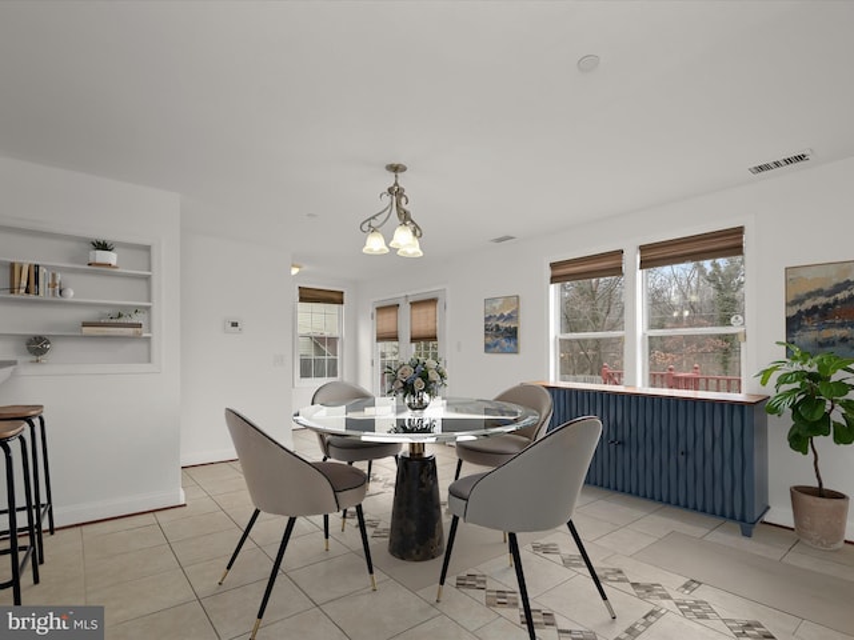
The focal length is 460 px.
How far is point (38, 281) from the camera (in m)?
3.086
